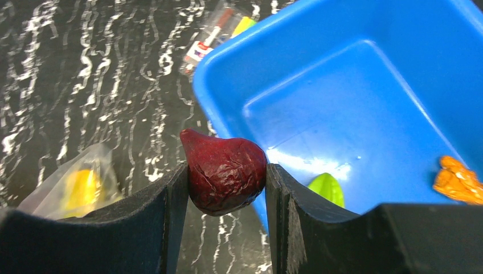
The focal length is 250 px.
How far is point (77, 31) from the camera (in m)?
0.498
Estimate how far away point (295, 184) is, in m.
0.106
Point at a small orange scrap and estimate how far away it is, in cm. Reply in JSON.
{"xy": [457, 182], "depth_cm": 32.1}
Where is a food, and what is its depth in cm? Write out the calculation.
Pixel: (226, 161)
Edge pixels: (221, 138), (233, 211)
Apparent span = √((233 − 221)² + (211 − 138)²) = 74 px
Real span ≈ 4.1 cm
Depth = focal length × real span / apparent span = 250 × 4.1 / 74 = 13.9 cm
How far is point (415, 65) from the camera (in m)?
0.342
